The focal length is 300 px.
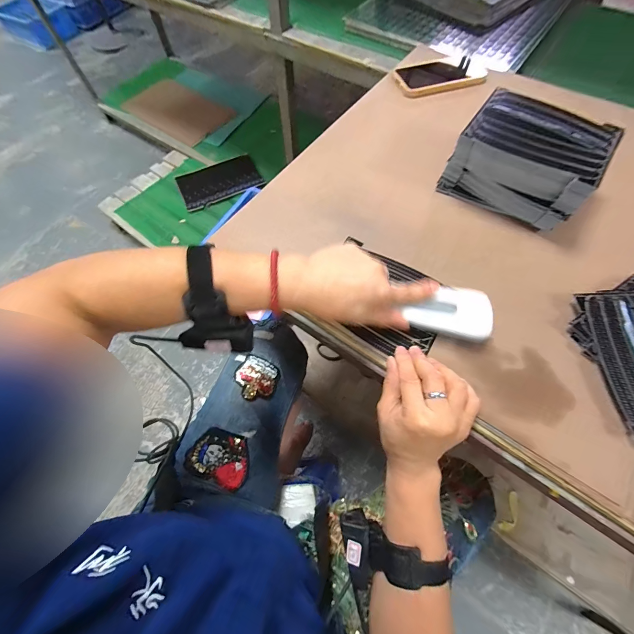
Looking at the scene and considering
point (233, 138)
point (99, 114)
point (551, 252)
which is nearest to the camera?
point (551, 252)

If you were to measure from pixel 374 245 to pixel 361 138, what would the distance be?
214mm

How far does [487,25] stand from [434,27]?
4.89 inches

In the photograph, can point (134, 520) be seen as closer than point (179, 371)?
Yes

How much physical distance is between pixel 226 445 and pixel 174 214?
1163mm

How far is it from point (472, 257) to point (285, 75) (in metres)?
0.813

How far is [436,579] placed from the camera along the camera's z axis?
294 mm

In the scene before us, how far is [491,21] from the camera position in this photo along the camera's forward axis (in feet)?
2.289

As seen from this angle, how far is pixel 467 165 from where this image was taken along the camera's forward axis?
1.297 ft

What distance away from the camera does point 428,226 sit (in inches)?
15.90

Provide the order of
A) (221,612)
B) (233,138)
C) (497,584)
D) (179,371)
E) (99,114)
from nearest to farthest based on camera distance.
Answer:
(221,612), (497,584), (179,371), (233,138), (99,114)

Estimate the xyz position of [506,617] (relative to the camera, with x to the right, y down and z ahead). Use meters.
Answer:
(0.501, 0.794, 0.787)

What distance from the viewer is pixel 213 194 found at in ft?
4.385

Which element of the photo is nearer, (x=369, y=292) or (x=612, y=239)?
(x=369, y=292)

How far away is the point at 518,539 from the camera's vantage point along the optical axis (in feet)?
2.135

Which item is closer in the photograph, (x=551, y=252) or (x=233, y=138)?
(x=551, y=252)

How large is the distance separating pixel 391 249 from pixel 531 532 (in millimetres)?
730

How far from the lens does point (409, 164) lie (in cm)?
45.7

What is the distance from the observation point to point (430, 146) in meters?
0.483

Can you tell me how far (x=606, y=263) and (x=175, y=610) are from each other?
547mm

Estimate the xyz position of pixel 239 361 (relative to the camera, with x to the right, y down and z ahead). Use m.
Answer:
(-0.141, 0.081, 0.544)

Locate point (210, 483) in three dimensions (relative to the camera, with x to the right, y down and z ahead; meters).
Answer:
(-0.161, 0.252, 0.452)

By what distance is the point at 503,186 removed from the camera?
0.388 m
